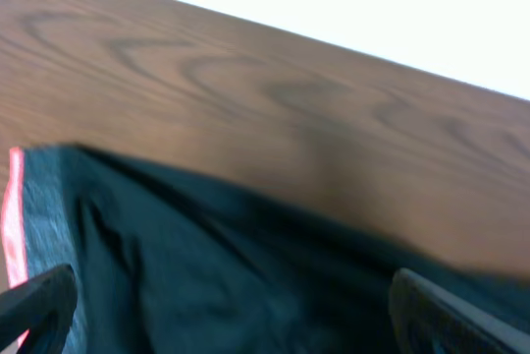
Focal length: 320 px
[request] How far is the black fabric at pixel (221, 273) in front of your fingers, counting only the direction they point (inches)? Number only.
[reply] 6.4
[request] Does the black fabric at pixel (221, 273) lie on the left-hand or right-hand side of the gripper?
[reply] left
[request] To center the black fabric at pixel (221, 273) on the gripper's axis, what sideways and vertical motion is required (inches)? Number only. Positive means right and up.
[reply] [-0.5, -5.4]
